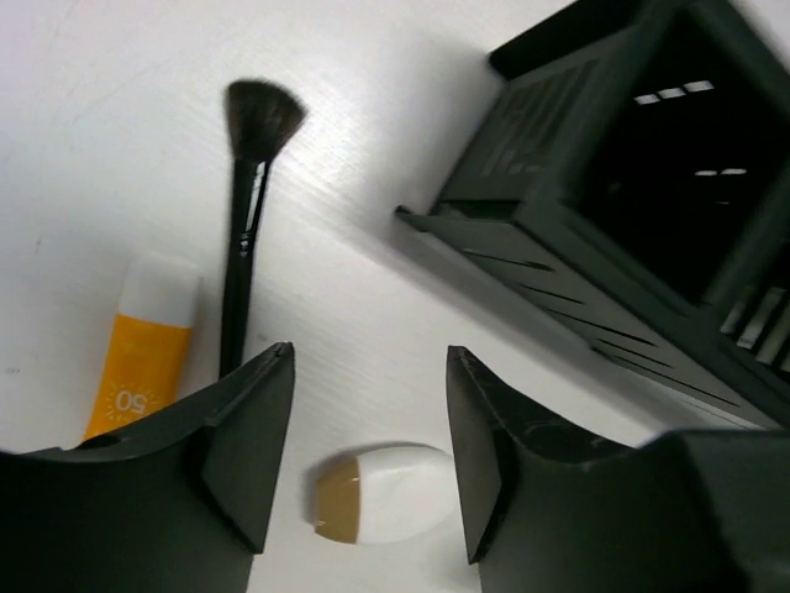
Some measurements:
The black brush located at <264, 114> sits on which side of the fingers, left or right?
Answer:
left
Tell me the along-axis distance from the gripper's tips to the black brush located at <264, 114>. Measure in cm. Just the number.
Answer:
15
